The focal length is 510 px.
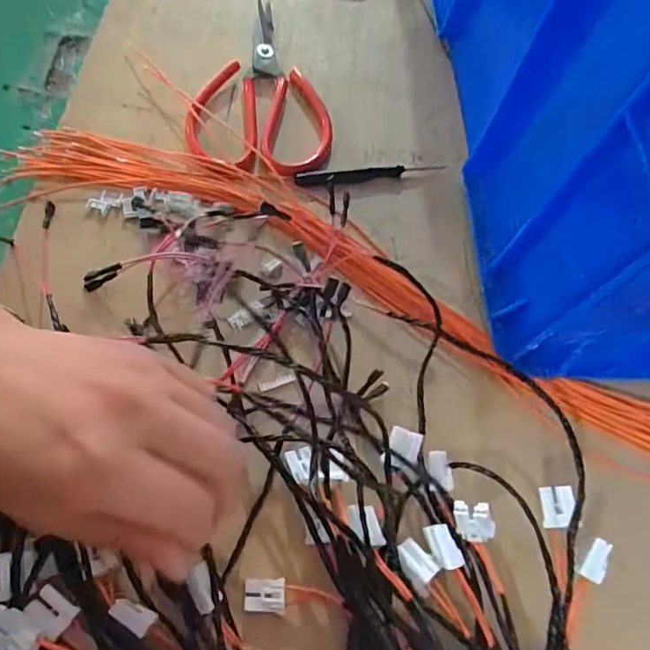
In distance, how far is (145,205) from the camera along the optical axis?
0.983ft

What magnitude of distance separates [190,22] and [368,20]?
0.13 m

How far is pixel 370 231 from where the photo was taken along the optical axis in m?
0.33

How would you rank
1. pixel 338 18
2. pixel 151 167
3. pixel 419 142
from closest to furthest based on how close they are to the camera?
pixel 151 167, pixel 419 142, pixel 338 18

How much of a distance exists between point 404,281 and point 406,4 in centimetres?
24.8

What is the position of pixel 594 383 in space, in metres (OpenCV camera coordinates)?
(0.141, 0.034, 0.298)

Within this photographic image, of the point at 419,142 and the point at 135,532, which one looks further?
the point at 419,142

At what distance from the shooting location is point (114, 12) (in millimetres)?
395

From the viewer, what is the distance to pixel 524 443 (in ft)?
0.92

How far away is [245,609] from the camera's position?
0.704 feet

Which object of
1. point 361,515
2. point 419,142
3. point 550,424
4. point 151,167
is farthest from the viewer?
point 419,142

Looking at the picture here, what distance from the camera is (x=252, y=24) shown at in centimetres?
40.1

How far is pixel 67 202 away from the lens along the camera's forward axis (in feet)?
0.98

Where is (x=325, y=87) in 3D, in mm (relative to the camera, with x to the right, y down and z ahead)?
(-4, -168, 385)

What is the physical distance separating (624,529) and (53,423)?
0.28m

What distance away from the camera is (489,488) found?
266 millimetres

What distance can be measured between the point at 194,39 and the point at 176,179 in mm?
136

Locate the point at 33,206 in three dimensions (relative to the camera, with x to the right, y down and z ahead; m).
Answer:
(-0.179, -0.071, 0.294)

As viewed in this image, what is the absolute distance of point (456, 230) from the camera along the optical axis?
0.33 m

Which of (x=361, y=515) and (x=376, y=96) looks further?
(x=376, y=96)

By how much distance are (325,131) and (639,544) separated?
288 millimetres

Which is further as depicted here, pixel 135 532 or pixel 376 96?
pixel 376 96

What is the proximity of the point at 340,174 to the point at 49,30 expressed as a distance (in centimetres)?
155.3
